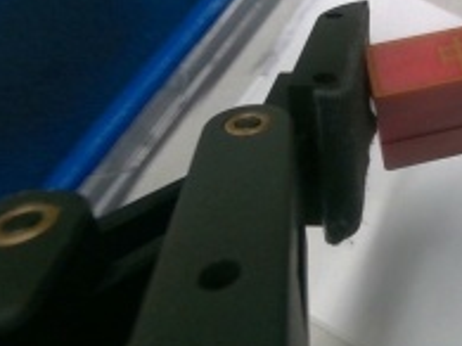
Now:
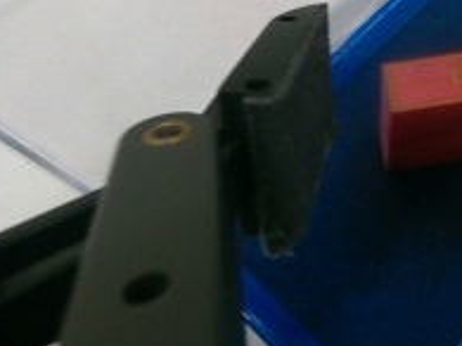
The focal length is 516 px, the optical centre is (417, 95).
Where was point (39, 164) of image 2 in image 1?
out of view
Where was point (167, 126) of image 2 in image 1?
on the gripper
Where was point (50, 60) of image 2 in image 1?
out of view
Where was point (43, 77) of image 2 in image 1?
out of view
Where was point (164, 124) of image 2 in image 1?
on the gripper
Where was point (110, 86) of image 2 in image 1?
out of view
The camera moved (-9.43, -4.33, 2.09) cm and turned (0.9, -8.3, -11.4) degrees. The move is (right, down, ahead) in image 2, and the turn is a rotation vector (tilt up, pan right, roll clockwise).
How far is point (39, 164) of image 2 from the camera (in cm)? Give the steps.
Same point in image 1: out of view, so can't triangulate
Depth ≈ 14.4 cm
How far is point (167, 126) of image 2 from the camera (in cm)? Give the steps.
Same point in image 1: it moves with the camera, so can't triangulate
Depth ≈ 7.6 cm
